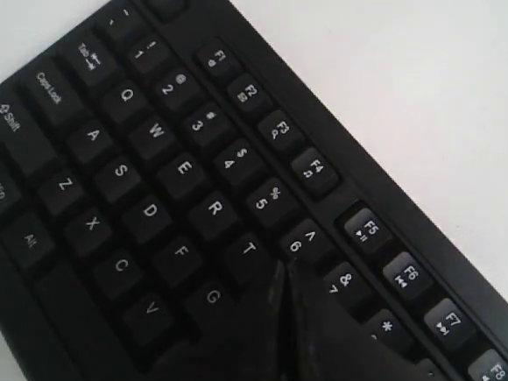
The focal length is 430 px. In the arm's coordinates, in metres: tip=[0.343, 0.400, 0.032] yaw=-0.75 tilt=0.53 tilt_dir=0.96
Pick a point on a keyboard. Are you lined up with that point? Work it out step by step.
Keyboard: pixel (172, 162)
Spot straight below the gripper: (288, 306)
Gap right in the picture ≈ -0.043 m
Gap up in the picture ≈ 0.050 m
Picture right, in the arm's axes = (cos(yaw), sin(yaw)) = (cos(-0.75), sin(-0.75)) = (0.732, -0.682)
Picture up, in the arm's axes = (-sin(yaw), cos(yaw)) = (0.682, 0.732)
Move = gap right × picture right + gap up × picture up = -0.043 × (0.732, -0.682) + 0.050 × (0.682, 0.732) = (0.003, 0.066) m
New position = tip + move = (0.343, 0.400) + (0.003, 0.066) = (0.346, 0.466) m
Distance to move = √(0.003² + 0.066²) = 0.066 m
Lined up (within 0.02 m)? 0.066 ≥ 0.02, so no
